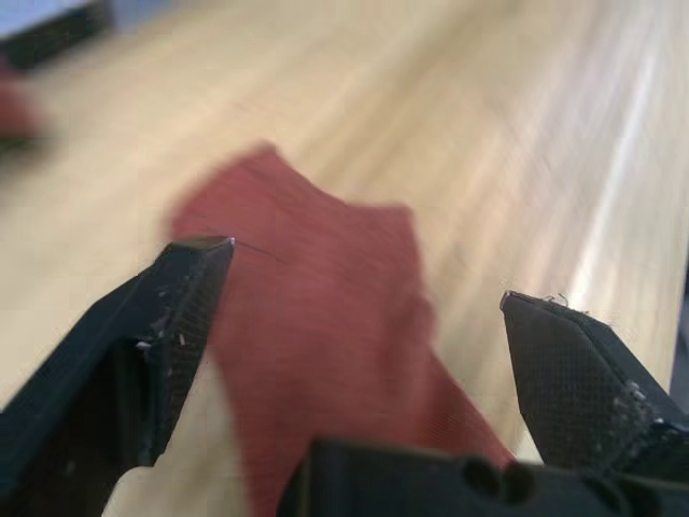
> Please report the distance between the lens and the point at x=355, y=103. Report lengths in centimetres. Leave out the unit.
25.4
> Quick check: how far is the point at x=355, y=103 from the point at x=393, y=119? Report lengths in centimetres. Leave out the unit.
2.5
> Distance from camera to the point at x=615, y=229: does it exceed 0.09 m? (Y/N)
Y.
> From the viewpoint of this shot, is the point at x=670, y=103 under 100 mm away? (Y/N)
N.
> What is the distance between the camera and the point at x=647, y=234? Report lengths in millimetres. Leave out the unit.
219
